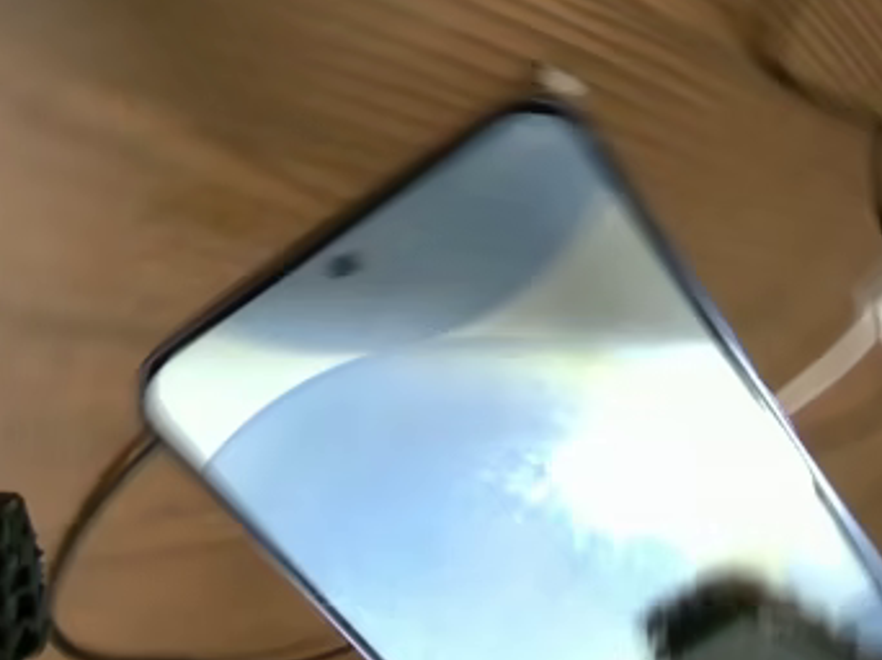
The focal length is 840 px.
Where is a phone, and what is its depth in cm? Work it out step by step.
Pixel: (462, 403)
Endpoints: (344, 631), (743, 356)
Apparent size = sqrt((743 - 344)^2 + (631 - 356)^2) = 485 px
True size ≈ 7.2 cm
Distance from the camera = focal length * true size / apparent size = 840 * 7.2 / 485 = 12.5 cm
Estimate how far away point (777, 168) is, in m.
0.372
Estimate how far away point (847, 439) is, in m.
0.700
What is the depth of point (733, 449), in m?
0.121
